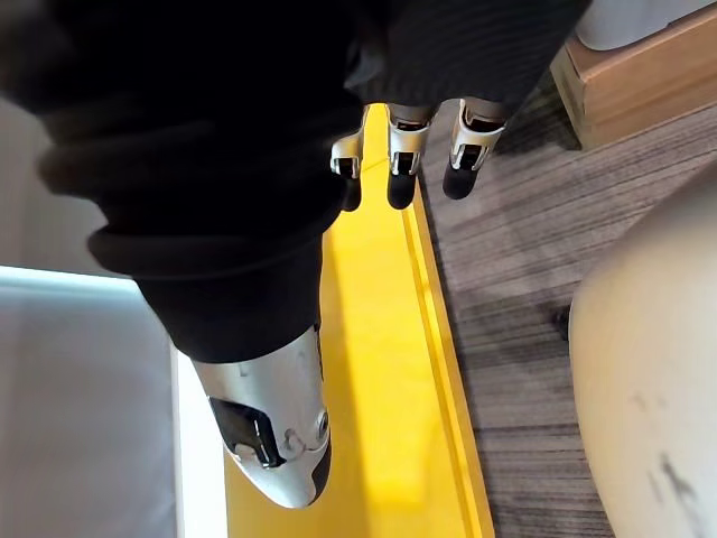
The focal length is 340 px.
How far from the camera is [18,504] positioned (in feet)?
1.993

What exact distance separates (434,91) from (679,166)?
2.043 feet

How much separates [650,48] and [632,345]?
482 millimetres

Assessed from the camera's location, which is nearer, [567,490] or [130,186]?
[130,186]

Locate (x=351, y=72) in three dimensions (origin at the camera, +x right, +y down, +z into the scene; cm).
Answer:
(0.0, -3.1, 5.0)

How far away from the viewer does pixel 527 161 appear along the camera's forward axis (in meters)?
0.599

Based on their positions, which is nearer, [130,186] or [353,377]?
[130,186]

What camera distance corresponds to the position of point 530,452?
54.0 cm

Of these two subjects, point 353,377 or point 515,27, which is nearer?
point 515,27

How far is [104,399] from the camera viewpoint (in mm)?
777

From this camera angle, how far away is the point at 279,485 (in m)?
0.074

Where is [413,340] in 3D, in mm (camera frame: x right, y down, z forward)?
(85, 82, 461)

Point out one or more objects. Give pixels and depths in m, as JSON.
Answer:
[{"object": "floor", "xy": [504, 279], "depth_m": 0.595}]

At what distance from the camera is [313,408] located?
6.8 cm

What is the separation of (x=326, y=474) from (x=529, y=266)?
58.5cm

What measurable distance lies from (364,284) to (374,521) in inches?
12.95

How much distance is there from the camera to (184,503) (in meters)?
0.837

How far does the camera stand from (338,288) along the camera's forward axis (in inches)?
20.98
